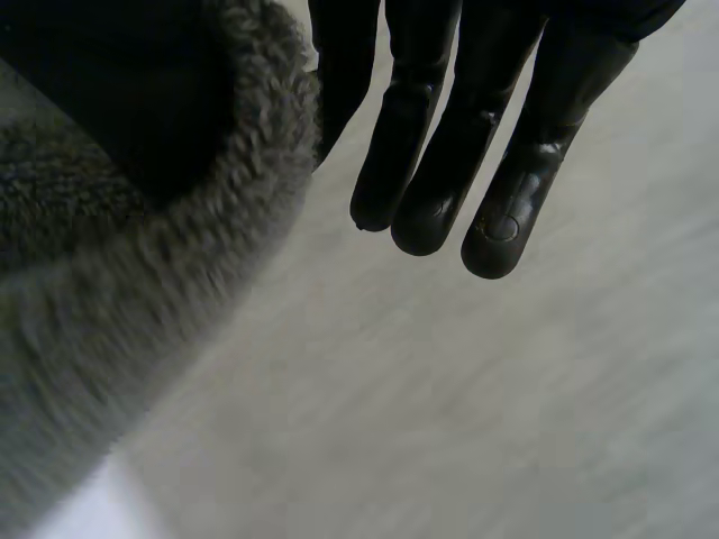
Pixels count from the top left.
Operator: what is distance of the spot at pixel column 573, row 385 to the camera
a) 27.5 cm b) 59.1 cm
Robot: b
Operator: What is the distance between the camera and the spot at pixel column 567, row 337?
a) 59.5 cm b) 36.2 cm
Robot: a
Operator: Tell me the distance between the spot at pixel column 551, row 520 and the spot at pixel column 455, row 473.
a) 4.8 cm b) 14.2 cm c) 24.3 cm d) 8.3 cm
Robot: b
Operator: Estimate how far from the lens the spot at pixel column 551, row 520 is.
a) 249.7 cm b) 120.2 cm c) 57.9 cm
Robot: c
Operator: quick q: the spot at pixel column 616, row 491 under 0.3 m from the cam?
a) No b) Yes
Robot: a
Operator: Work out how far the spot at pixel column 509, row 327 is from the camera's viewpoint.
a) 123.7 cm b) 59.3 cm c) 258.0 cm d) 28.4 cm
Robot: b
